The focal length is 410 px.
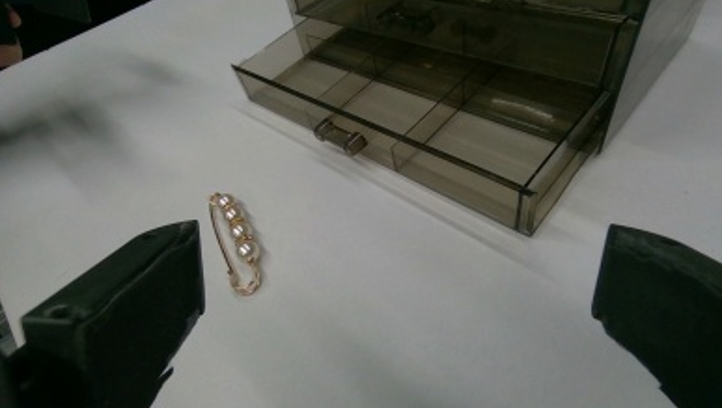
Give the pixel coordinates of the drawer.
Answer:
(428, 110)

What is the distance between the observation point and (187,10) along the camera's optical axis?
0.479 metres

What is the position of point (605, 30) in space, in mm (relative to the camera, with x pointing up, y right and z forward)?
(71, 101, 167)

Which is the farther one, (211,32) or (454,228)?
(211,32)

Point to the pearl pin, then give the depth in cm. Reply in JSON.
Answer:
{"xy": [239, 241], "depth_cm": 20.6}

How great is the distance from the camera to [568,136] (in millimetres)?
179

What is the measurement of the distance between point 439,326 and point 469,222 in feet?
0.180

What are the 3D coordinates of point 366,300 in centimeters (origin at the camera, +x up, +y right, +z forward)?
(-4.3, 0.2, 17.8)

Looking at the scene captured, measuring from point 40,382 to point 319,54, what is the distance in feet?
1.017

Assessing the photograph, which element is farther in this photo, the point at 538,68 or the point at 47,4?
the point at 47,4

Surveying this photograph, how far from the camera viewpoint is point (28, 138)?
34.4cm

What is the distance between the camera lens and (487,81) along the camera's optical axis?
0.735 ft

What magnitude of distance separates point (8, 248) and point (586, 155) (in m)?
0.343

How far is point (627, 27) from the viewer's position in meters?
0.161

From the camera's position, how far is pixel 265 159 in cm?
25.9

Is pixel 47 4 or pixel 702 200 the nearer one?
pixel 702 200

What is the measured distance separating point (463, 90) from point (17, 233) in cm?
29.8

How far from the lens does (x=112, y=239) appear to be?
238 mm

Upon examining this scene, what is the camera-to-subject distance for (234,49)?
37.8cm
